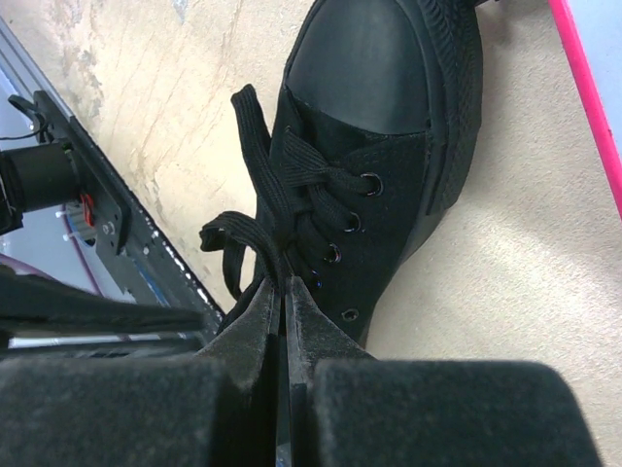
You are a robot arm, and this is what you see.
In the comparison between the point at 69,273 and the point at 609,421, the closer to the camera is the point at 609,421.
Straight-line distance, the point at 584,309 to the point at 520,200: 4.7 centimeters.
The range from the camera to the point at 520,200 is 16.4 centimeters.
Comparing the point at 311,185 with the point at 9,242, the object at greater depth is the point at 9,242.
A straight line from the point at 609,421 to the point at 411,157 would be 12.9 centimeters long.
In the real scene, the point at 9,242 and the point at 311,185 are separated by 82.3 centimeters, point to point.
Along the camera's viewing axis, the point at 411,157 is 14.7 centimeters out.
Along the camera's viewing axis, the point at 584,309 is 16.1 centimeters out.
